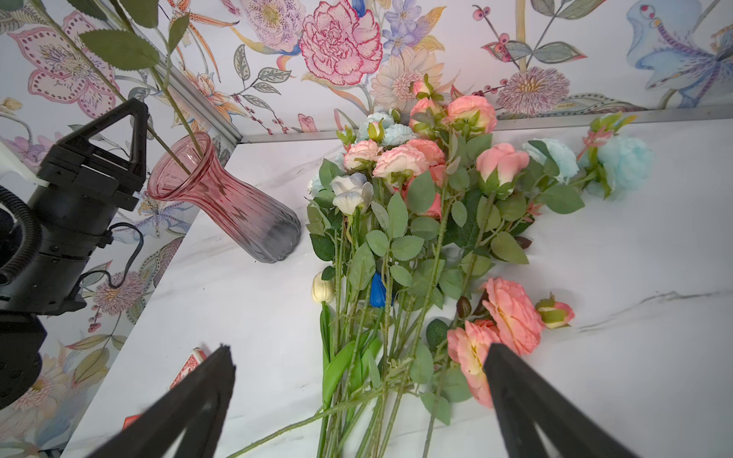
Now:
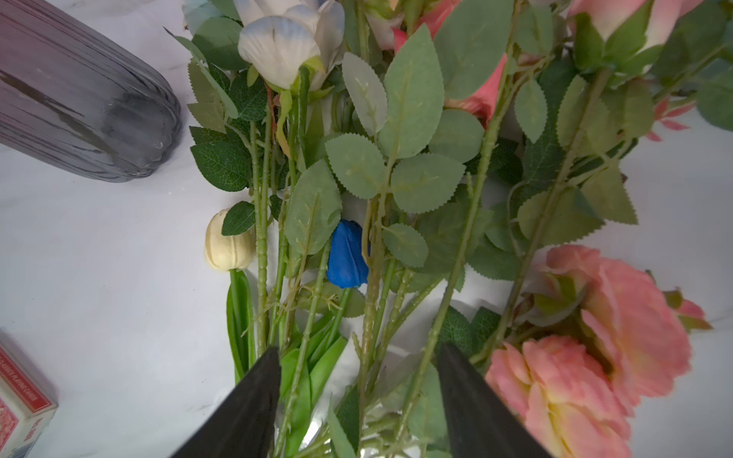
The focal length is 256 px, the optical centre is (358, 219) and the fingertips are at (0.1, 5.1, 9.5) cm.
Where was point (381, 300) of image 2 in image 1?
[398, 314]
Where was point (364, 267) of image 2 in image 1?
[387, 294]
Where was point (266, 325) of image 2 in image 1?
[338, 328]
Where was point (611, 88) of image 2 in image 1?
[501, 199]
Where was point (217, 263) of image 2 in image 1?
[317, 296]
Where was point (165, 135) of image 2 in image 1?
[293, 239]
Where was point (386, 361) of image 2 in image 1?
[404, 352]
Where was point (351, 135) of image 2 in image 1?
[376, 230]
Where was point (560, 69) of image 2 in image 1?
[476, 193]
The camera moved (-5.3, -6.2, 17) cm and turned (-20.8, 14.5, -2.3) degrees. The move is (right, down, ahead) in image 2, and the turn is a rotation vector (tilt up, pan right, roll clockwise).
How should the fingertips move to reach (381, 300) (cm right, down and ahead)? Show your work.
Match in image 1: (398, 314)
Lens distortion: small, but non-square pixels can throw off triangulation
Depth by eye ~ 17.4 cm
Right of the camera ~ 1.6 cm
Down from the camera ~ 5.1 cm
Offset = (right, down, depth) - fingertips = (1.6, 5.1, 17.4) - (0.1, 5.1, 9.5) = (1.5, 0.0, 7.9) cm
Between the fingers? no
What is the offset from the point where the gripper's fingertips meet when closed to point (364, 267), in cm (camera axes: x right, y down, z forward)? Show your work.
Match in image 1: (387, 294)
Lens distortion: small, but non-square pixels can throw off triangulation
Depth by eye ~ 16.4 cm
Right of the camera ~ 0.4 cm
Down from the camera ~ 2.8 cm
Offset = (right, down, depth) - fingertips = (0.4, 2.8, 16.4) - (0.1, 5.1, 9.5) = (0.3, -2.3, 6.9) cm
Between the fingers? no
